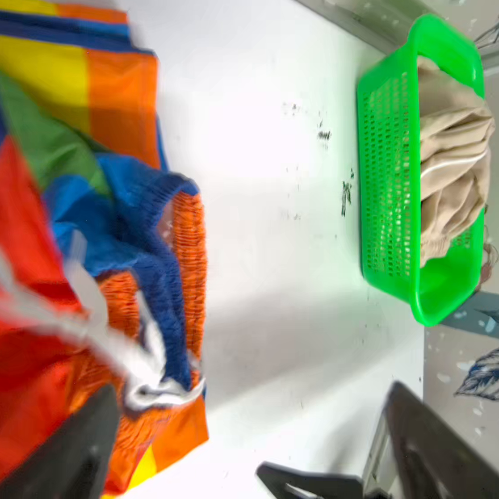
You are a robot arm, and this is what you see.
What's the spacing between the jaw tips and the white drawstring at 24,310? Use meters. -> 0.164
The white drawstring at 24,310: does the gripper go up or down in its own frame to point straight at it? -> down
